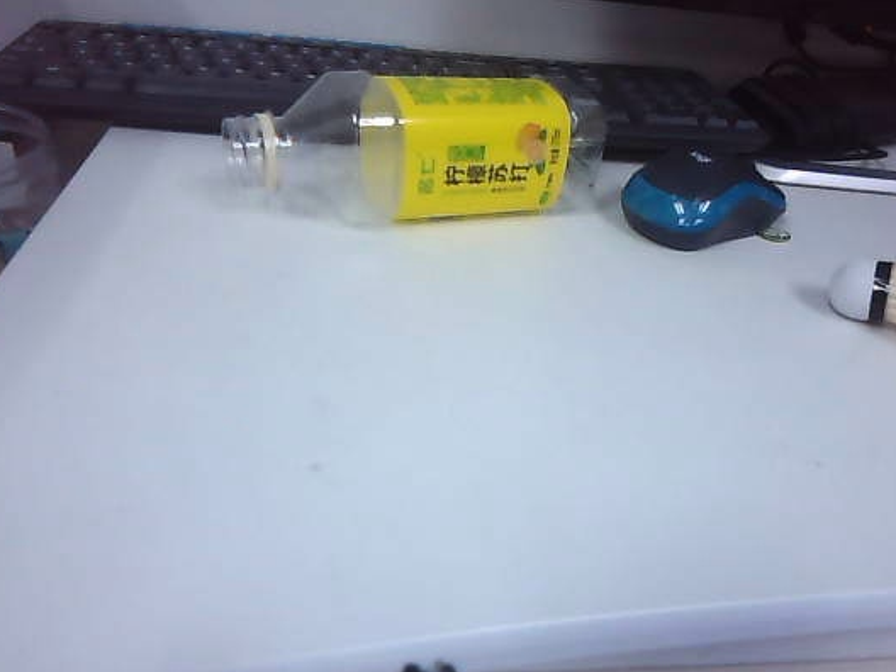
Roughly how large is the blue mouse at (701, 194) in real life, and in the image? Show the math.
True size ≈ 7.3 cm
Endpoints: (626, 215), (763, 178)
Size in pixels = √((763 - 626)² + (215 - 178)²) = 142 px
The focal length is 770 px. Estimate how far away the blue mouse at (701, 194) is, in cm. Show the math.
Depth = focal length · true size / size in pixels = 770 · 7.3 / 142 = 39.6 cm
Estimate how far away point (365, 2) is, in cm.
51.8
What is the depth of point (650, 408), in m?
0.279
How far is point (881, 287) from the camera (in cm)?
33.3
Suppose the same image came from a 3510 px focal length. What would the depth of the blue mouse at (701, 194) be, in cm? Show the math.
Depth = focal length · true size / size in pixels = 3510 · 7.3 / 142 = 180.4 cm
